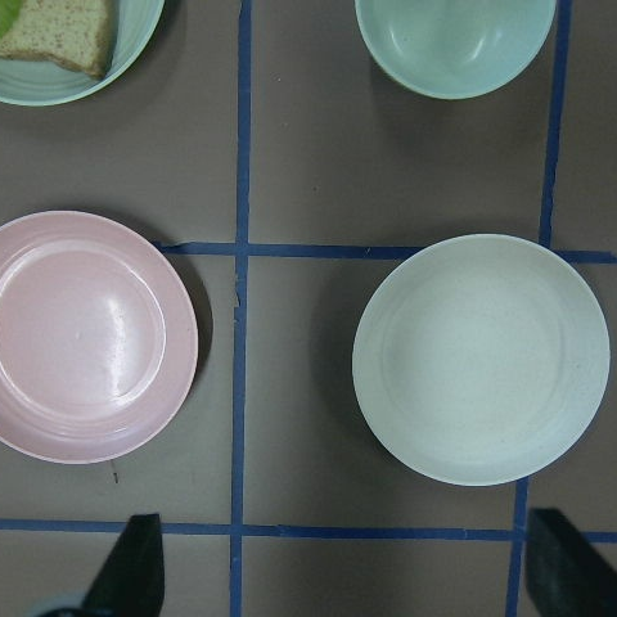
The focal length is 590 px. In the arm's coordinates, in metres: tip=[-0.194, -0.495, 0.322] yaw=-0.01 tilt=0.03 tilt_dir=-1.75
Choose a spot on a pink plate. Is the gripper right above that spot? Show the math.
Pink plate: pixel (68, 336)
Where the gripper would land: (311, 326)
Offset right in the image: about -0.201 m
Offset up in the image: about -0.007 m
Image right, in the arm's axes = (cos(yaw), sin(yaw)) = (cos(-0.01), sin(-0.01)) = (1.000, -0.010)
Image up, in the arm's axes = (-sin(yaw), cos(yaw)) = (0.010, 1.000)
Move = offset right * image right + offset up * image up = -0.201 * (1.000, -0.010) + (-0.007) * (0.010, 1.000) = (-0.201, -0.005) m
Target = tip + move = (-0.194, -0.495) + (-0.201, -0.005) = (-0.395, -0.500) m
Distance to move = sqrt((-0.201)^2 + (-0.005)^2) = 0.201 m
Lined up (within 0.02 m)? 0.201 >= 0.02, so no
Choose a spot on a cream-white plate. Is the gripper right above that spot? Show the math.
Cream-white plate: pixel (480, 357)
Where the gripper would land: (311, 326)
Offset right in the image: about 0.138 m
Offset up in the image: about -0.027 m
Image right, in the arm's axes = (cos(yaw), sin(yaw)) = (cos(-0.01), sin(-0.01)) = (1.000, -0.010)
Image up, in the arm's axes = (-sin(yaw), cos(yaw)) = (0.010, 1.000)
Move = offset right * image right + offset up * image up = 0.138 * (1.000, -0.010) + (-0.027) * (0.010, 1.000) = (0.138, -0.028) m
Target = tip + move = (-0.194, -0.495) + (0.138, -0.028) = (-0.056, -0.523) m
Distance to move = sqrt(0.138^2 + (-0.028)^2) = 0.141 m
Lined up (within 0.02 m)? 0.141 >= 0.02, so no
